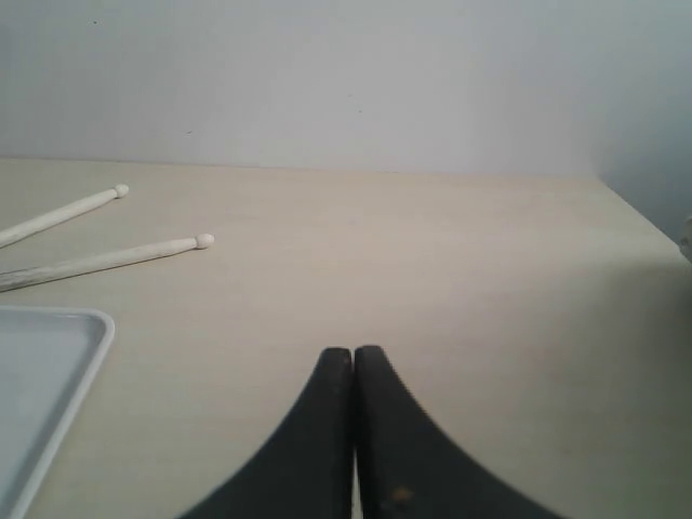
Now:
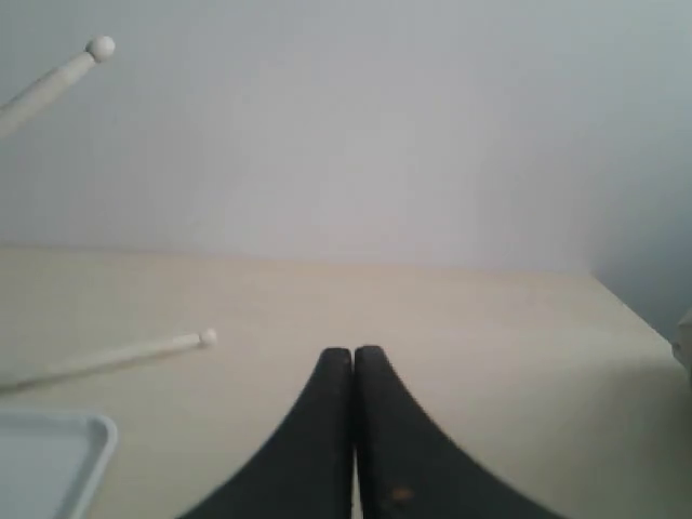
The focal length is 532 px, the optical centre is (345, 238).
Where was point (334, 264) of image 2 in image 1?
[334, 170]
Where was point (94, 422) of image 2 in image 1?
[92, 318]
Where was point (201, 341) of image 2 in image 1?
[198, 244]
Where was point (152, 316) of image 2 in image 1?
[148, 219]
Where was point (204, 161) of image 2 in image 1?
[193, 58]
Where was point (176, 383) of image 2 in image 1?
[174, 282]
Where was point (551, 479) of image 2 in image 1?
[549, 369]
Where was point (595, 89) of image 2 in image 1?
out of view
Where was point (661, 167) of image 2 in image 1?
[680, 59]
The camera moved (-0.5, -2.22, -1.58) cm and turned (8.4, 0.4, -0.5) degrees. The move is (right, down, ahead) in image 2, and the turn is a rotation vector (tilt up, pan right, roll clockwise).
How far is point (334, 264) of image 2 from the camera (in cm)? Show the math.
Match in image 1: (334, 170)
Lens distortion: small
With the camera's turn undone = (334, 170) rotated by (-8.4, -0.4, 0.5) degrees = (331, 248)
Shift in y = 248 - 264 = -16 px
Pixels from centre = 248 - 238 = 10 px
Depth = (focal length × move down - pixels from centre × move ahead) / shift = (532 × (-2.22) - 10 × (-1.58)) / (-16) = (-1181.04 - (-15.8)) / (-16) = -1165.24 / (-16) = 72.8 cm
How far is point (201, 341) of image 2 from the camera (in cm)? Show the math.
Match in image 1: (198, 244)
Lens distortion: small
With the camera's turn undone = (198, 244) rotated by (-8.4, -0.4, 0.5) degrees = (192, 321)
Shift in y = 321 - 341 = -20 px
Pixels from centre = 321 - 238 = 83 px
Depth = (focal length × move down - pixels from centre × move ahead) / shift = (532 × (-2.22) - 83 × (-1.58)) / (-20) = (-1181.04 - (-131.14)) / (-20) = -1049.9 / (-20) = 52.5 cm
